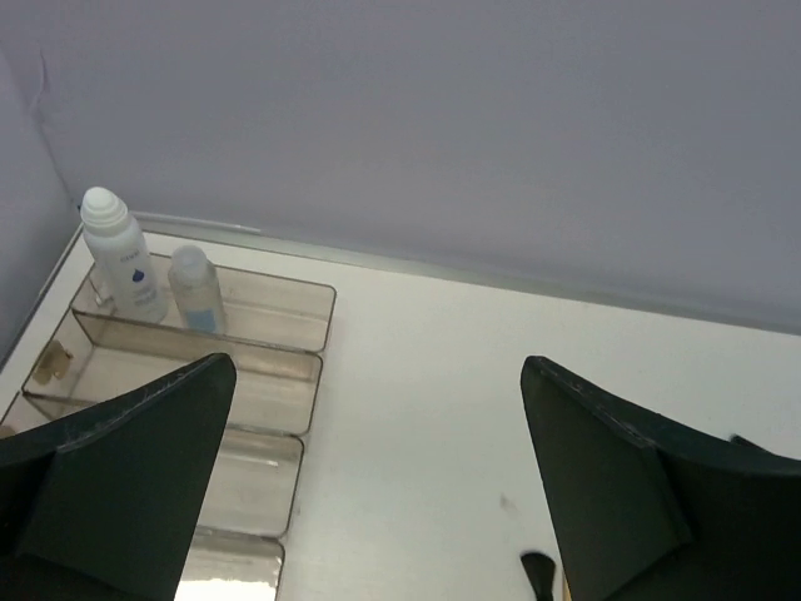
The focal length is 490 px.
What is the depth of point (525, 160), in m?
0.49
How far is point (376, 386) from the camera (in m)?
0.50
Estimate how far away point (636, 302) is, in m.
0.65
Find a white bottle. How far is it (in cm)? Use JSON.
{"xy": [113, 234], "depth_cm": 39.1}
